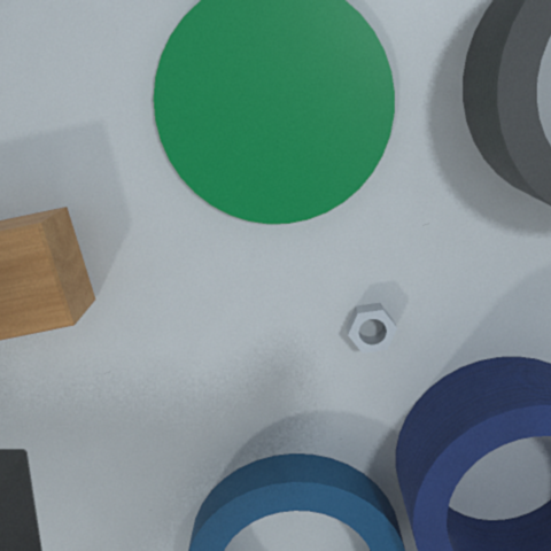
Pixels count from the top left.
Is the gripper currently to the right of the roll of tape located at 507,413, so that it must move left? no
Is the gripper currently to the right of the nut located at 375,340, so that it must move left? no
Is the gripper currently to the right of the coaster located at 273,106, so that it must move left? yes
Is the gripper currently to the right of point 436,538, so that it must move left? no
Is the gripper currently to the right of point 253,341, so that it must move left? yes
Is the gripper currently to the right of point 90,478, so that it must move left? yes
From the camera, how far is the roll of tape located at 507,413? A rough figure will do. 27 cm
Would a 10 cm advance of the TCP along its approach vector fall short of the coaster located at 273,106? yes
